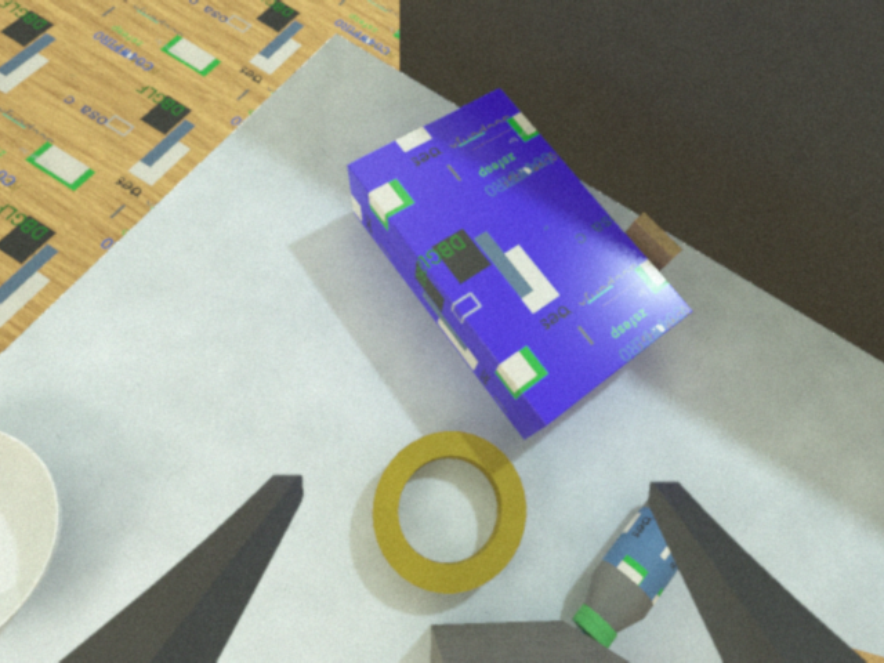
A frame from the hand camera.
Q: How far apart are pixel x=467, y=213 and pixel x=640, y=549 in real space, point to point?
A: About 28.0 cm.
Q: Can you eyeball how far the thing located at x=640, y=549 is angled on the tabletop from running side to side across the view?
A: About 45°.
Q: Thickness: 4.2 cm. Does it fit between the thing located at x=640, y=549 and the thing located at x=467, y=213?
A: Yes.
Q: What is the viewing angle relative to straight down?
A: About 20°.
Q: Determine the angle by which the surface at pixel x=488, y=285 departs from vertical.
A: About 90°.
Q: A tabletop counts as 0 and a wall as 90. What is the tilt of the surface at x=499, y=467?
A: About 0°.
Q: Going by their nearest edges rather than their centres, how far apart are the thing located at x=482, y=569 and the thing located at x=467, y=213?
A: About 2.5 cm.
